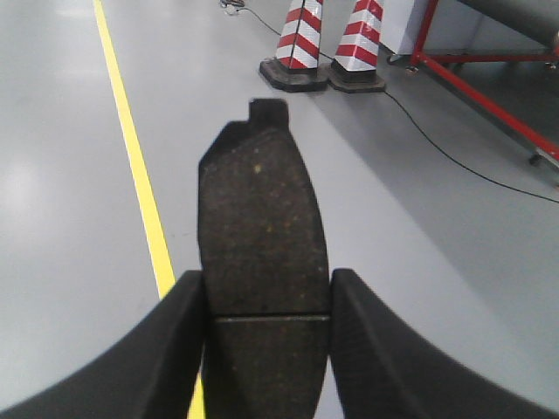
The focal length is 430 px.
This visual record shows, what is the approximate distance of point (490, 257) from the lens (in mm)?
1690

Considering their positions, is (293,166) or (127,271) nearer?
(293,166)

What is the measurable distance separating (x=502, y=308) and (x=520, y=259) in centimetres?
30.8

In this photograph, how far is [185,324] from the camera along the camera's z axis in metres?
0.104

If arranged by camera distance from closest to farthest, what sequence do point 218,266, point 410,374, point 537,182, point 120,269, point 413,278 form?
point 410,374, point 218,266, point 120,269, point 413,278, point 537,182

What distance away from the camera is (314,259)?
115mm

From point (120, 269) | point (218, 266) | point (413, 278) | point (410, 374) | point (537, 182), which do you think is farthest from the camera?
point (537, 182)

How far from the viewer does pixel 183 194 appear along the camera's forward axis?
5.583 feet

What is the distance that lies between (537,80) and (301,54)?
189.3 cm

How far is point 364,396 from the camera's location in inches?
3.70

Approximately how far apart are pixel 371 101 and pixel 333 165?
792 millimetres

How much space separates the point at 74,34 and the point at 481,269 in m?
2.647

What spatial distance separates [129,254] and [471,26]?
2852 mm

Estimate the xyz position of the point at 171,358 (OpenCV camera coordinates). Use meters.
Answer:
(-0.020, 0.035, 0.091)

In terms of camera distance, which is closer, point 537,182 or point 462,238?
point 462,238

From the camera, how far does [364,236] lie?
66.04 inches

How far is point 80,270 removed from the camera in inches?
53.50

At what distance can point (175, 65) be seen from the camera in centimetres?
259.7

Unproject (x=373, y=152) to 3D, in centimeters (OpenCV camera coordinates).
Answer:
(53.1, -19.6, 217.1)

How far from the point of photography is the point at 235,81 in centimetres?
255.3

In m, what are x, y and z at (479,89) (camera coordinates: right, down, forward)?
(1.434, -0.689, 2.930)

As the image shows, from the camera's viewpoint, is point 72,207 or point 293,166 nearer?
point 293,166

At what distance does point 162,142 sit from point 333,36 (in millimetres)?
2045
